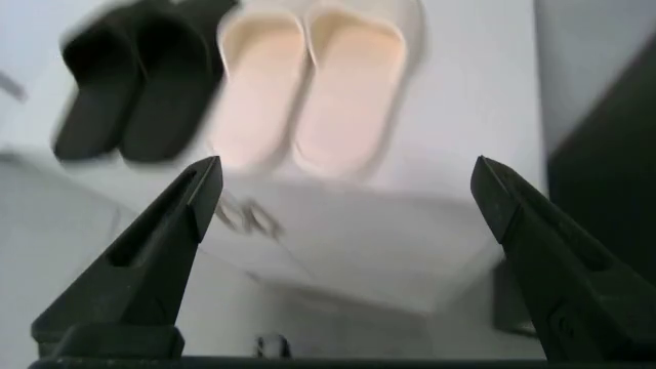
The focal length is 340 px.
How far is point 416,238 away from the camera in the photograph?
0.394 m

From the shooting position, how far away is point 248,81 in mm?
355

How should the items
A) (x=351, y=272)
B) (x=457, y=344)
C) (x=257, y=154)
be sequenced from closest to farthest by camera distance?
(x=257, y=154) < (x=351, y=272) < (x=457, y=344)

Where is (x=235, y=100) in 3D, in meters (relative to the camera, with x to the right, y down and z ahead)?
(-0.093, -0.085, 0.344)

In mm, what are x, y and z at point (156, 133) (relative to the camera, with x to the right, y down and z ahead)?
(-168, -49, 329)

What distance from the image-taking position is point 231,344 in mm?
1026

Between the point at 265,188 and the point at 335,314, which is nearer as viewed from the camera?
the point at 265,188

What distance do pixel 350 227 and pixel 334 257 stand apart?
18.4cm

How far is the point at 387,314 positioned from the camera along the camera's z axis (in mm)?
981

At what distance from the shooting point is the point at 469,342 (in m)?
0.918

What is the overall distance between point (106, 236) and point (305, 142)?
49.98 inches

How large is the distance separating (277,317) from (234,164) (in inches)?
33.24

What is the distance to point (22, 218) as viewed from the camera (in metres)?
1.370

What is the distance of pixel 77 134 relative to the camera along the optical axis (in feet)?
1.124

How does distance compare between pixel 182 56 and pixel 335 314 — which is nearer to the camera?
pixel 182 56

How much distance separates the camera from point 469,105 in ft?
1.010

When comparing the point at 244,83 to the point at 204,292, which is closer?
the point at 244,83

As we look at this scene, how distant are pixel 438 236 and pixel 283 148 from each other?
19.8 cm

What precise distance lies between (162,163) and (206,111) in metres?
0.069

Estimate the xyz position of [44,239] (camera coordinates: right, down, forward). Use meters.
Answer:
(-1.113, 0.223, 1.309)

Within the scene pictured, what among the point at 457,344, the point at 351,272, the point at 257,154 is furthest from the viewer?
the point at 457,344

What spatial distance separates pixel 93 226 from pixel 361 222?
1.307 m

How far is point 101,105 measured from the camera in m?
0.351
